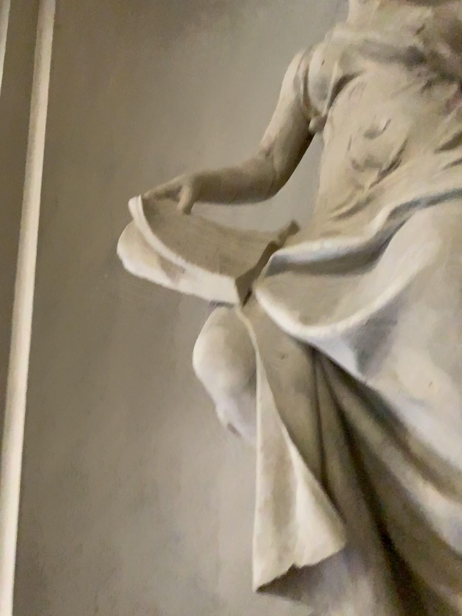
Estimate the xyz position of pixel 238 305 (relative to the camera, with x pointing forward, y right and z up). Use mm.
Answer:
(1387, 17, 2)

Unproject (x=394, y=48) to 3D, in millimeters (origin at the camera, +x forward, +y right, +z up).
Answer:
(1834, 580, 920)

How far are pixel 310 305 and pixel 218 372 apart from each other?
0.32 m

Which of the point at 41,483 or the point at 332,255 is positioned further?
the point at 41,483

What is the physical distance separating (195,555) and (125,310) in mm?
1224

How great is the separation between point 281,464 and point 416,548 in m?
0.37

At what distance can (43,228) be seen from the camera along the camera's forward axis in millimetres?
2527

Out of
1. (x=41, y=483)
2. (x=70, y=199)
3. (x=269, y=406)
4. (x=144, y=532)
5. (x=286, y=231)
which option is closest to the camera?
(x=269, y=406)

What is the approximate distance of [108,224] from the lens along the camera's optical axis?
275cm

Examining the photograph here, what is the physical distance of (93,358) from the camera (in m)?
2.52

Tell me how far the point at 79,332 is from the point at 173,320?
0.48 m

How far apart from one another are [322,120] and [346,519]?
5.14 ft

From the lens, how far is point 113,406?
2.50 m

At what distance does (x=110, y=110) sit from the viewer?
116 inches

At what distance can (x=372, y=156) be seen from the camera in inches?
66.4

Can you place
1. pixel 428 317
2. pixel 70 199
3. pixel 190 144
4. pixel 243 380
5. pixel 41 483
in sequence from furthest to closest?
pixel 190 144
pixel 70 199
pixel 41 483
pixel 243 380
pixel 428 317

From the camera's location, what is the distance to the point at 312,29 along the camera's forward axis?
120 inches

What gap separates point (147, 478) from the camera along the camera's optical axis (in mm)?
2457

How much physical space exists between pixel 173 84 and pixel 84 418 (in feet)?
6.61

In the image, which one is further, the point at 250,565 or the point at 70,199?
the point at 70,199

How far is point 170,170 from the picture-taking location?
2.93m

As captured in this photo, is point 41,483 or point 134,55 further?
point 134,55

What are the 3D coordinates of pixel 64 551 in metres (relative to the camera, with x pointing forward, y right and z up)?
(2.23, -0.72, -1.06)
